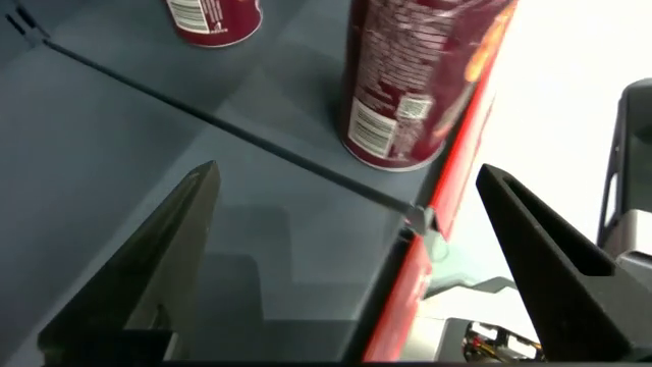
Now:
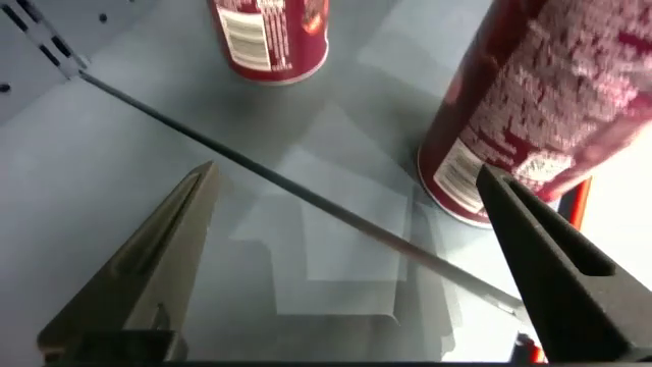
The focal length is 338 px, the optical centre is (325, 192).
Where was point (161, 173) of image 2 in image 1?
[118, 120]
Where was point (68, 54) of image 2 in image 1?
[33, 25]
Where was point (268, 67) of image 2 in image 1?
[207, 31]
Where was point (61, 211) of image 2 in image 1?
[33, 151]
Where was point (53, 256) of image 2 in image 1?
[28, 185]
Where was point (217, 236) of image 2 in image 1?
[165, 164]
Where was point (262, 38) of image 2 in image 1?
[197, 2]
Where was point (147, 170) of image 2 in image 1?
[106, 118]
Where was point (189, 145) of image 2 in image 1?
[143, 97]
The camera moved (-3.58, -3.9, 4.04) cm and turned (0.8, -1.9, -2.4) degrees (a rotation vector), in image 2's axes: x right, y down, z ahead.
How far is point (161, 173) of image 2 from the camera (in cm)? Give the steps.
Match in image 1: (118, 120)
Lens distortion: small
Corrected for the turn = (118, 120) rotated by (-0.8, 1.9, 2.4) degrees = (137, 118)
Disparity in y = 118 - 173 = -55 px
Pixels from centre = 118 - 192 = -74 px
Depth = (focal length * move down - pixels from centre * move ahead) / disparity = (338 * (-3.9) - (-74) * 4.04) / (-55) = (-1318.2 - (-298.96)) / (-55) = -1019.24 / (-55) = 18.5 cm
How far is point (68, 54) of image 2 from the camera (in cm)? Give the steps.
Match in image 1: (33, 25)
Lens distortion: small
Corrected for the turn = (33, 25) rotated by (-0.8, 1.9, 2.4) degrees = (61, 24)
Disparity in y = 24 - 54 = -30 px
Pixels from centre = 24 - 192 = -168 px
Depth = (focal length * move down - pixels from centre * move ahead) / disparity = (338 * (-3.9) - (-168) * 4.04) / (-30) = (-1318.2 - (-678.72)) / (-30) = -639.48 / (-30) = 21.3 cm
